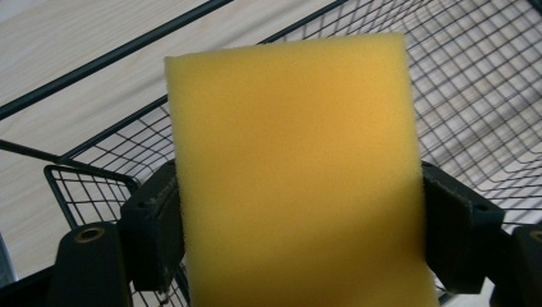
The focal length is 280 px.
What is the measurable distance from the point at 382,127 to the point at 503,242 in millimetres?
37

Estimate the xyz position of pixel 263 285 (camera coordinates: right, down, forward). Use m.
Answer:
(-0.001, 0.034, 0.071)

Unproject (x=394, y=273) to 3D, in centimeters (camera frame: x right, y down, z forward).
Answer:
(3.3, 3.2, 7.3)

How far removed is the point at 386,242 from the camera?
0.073m

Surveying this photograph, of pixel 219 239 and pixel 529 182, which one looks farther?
pixel 529 182

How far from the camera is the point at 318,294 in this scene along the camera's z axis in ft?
0.235

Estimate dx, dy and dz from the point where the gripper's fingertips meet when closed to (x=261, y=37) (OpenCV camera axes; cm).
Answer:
(-1.8, -10.3, 11.9)

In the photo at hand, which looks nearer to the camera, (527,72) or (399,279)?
(399,279)

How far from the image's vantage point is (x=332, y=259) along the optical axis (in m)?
0.071

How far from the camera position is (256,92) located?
67 millimetres

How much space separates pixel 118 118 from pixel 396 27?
240 millimetres

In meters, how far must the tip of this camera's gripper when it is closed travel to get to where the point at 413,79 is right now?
0.164

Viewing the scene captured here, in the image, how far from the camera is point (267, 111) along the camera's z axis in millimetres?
68

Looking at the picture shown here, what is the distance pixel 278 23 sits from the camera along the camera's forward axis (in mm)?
233

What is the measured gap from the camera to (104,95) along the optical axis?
0.728 ft

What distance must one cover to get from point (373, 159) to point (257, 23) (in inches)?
7.91

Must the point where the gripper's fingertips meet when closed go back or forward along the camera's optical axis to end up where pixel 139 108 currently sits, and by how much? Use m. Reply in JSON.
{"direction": "forward", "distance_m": 0.107}

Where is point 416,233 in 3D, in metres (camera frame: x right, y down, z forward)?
(0.039, 0.022, 0.074)

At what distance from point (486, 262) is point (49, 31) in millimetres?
319

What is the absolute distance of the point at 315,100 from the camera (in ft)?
0.222

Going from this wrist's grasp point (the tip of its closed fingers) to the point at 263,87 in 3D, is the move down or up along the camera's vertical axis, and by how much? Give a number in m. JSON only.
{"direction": "up", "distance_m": 0.023}

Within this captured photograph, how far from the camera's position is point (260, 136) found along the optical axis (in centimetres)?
6.8

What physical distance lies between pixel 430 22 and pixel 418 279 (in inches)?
9.16

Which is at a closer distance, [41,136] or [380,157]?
[380,157]

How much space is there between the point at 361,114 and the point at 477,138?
197mm
